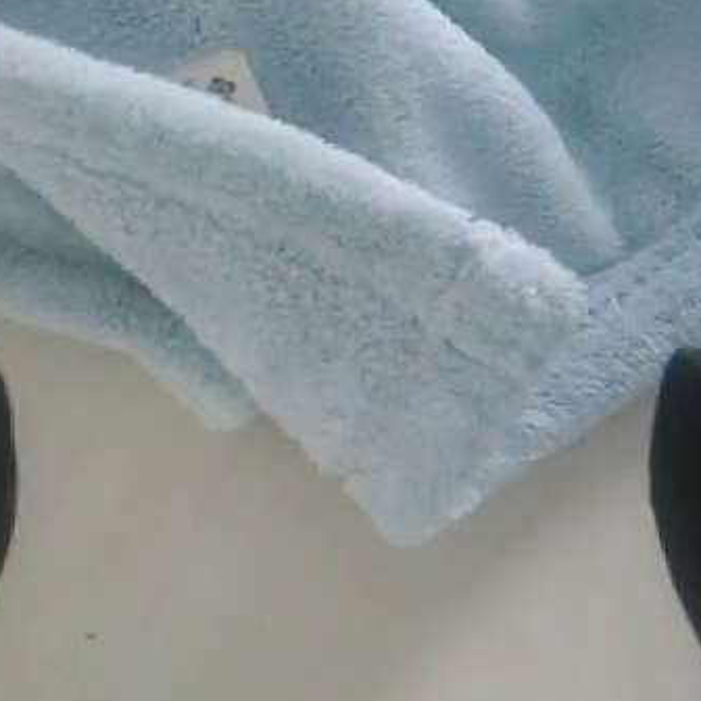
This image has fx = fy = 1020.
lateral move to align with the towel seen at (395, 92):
1.2 centimetres to the right.
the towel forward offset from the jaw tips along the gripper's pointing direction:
11.6 centimetres.
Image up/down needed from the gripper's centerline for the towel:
Up.
